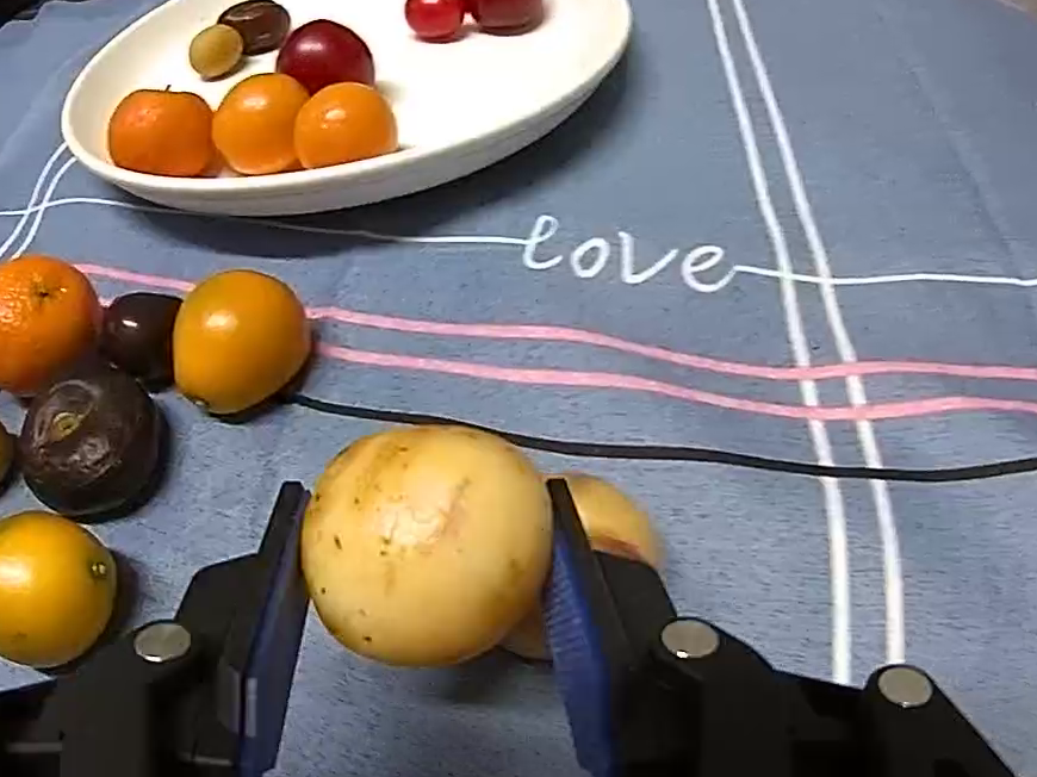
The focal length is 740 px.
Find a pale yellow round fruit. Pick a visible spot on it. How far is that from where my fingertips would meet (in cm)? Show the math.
Where the fingertips would meet: at (435, 518), depth ≈ 12.9 cm
Pale yellow round fruit: at (426, 547), depth ≈ 9.1 cm
Forward = object depth - fingertip depth = 9.1 - 12.9 = -3.8 cm
Right of the fingertips ≈ -0.2 cm
Down from the fingertips ≈ -0.7 cm
Straight-line distance = √(forward² + right² + down²) = √((-3.8)² + (-0.2)² + (-0.7)²) = 3.9 cm
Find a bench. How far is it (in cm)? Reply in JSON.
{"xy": [974, 111], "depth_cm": 24.3}
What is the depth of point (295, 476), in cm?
18.4
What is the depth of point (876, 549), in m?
0.143
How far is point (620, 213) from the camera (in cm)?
23.6
